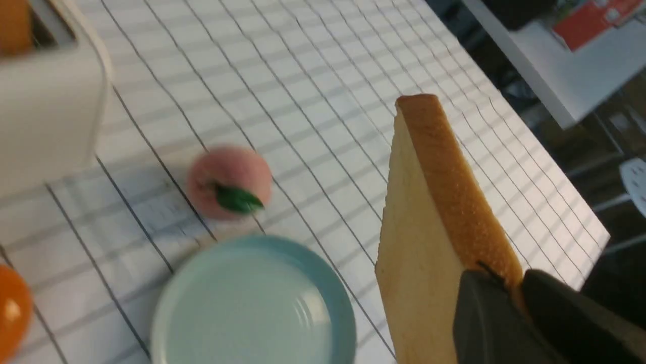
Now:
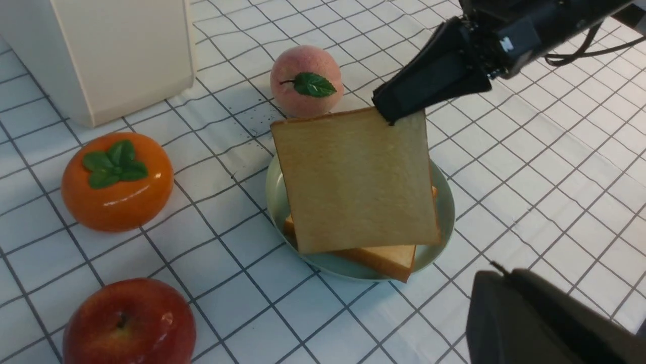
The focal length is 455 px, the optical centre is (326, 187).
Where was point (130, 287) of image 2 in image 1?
out of view
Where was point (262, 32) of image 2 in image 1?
[186, 84]
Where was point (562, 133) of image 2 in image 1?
hidden
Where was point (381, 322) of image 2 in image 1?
out of view
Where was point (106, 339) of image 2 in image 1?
out of view
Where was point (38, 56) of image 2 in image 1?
out of view
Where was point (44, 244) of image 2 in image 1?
out of view
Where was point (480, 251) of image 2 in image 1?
out of view
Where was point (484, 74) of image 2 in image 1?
moved
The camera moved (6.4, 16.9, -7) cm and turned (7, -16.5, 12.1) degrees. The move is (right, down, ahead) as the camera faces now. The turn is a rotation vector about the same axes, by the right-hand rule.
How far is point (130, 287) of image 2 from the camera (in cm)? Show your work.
In image 1: out of view, so can't triangulate
Depth ~ 28.9 cm
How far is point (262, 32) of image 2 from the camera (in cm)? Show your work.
In image 1: (186, 84)
Lens distortion: small
With the camera's turn undone = (186, 84) rotated by (-7, 16.5, -12.1) degrees = (310, 161)
Parallax in y = 161 - 32 = 129 px
Pixels from centre = 161 - 187 = -26 px
Depth = (focal length * move down - pixels from centre * move ahead) / parallax = (455 * 16.9 - (-26) * (-7)) / 129 = (7689.5 - 182) / 129 = 7507.5 / 129 = 58.2 cm
